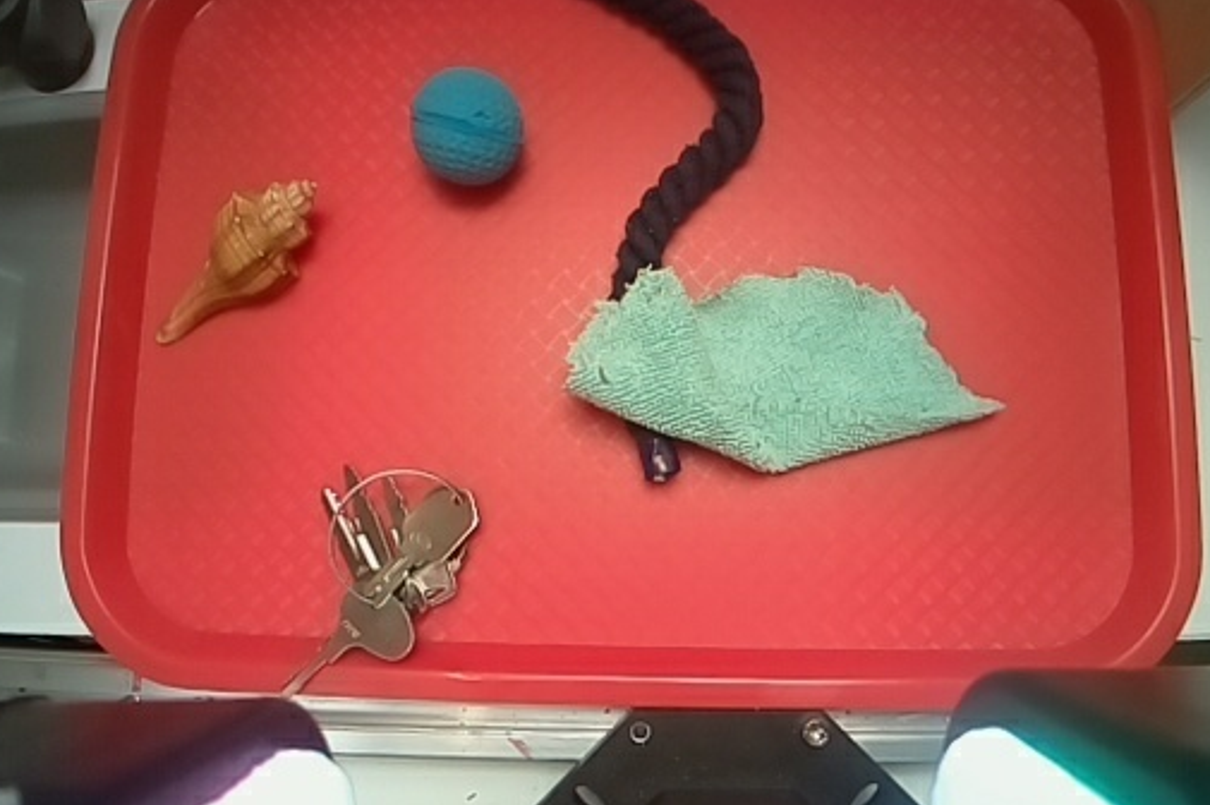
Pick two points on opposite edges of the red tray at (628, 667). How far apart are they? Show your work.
Physical span ~ 41.9 cm
Opposite edges: (82, 301), (1184, 312)
Span in the image = sqrt((1184 - 82)**2 + (312 - 301)**2) = 1102 px
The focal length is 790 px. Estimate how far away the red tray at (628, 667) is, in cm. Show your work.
Distance from the camera = focal length * physical span / span in the image = 790 * 41.9 / 1102 = 30.0 cm
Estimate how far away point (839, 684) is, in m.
0.275
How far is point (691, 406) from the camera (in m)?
0.283
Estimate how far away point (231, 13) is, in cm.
31.8
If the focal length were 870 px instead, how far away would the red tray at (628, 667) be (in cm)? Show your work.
Distance from the camera = focal length * physical span / span in the image = 870 * 41.9 / 1102 = 33.1 cm
